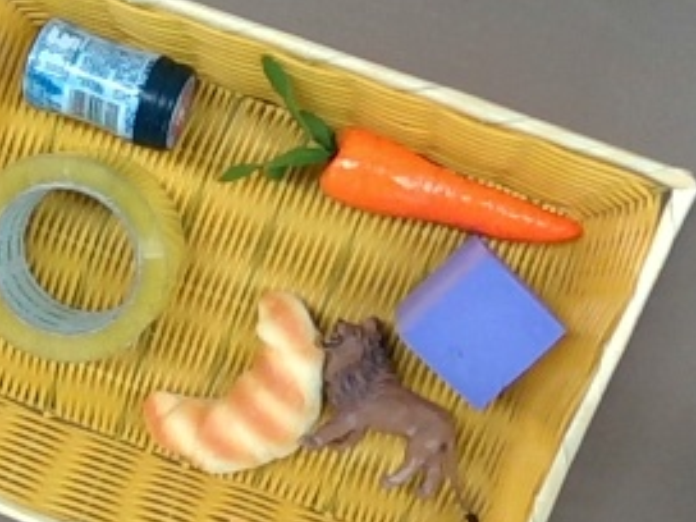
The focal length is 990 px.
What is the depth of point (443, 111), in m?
0.487
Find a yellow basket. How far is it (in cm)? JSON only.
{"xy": [19, 433], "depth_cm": 58.2}
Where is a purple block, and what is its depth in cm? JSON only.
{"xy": [474, 318], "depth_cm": 51.5}
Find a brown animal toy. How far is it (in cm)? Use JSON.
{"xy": [364, 395], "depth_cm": 55.5}
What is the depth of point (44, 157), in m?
0.514
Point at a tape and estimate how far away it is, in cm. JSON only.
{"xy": [14, 300], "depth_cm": 54.3}
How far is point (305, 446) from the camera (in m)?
0.587
